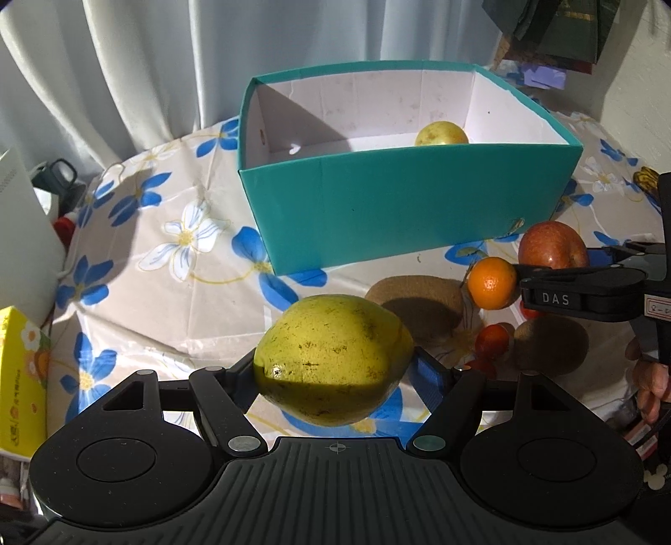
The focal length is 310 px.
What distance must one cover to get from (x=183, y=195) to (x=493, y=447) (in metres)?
0.384

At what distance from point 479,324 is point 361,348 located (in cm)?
15.6

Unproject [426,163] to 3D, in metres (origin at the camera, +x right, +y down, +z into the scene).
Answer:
(0.060, -0.075, 0.192)

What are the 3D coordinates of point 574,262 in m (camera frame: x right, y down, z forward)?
(0.193, -0.011, 0.200)

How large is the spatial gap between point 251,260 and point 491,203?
21.4 centimetres

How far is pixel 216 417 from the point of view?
7.1 cm

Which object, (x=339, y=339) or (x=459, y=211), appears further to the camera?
(x=459, y=211)

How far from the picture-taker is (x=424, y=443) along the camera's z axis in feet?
0.201

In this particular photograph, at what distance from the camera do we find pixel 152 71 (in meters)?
0.330

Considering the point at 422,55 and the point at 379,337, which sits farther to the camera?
the point at 422,55

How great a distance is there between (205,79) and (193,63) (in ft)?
0.114

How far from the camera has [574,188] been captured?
0.317 m

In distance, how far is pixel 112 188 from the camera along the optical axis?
38.8cm

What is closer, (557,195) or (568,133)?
(568,133)

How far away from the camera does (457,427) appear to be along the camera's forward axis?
0.218 ft

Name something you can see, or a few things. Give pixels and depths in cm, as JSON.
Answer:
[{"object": "teal box", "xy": [403, 210], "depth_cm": 22.6}, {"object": "table", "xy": [168, 302], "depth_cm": 25.8}, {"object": "yellow-green fruit", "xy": [334, 356], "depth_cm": 10.8}]

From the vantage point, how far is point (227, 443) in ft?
0.196

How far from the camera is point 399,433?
18.5 cm
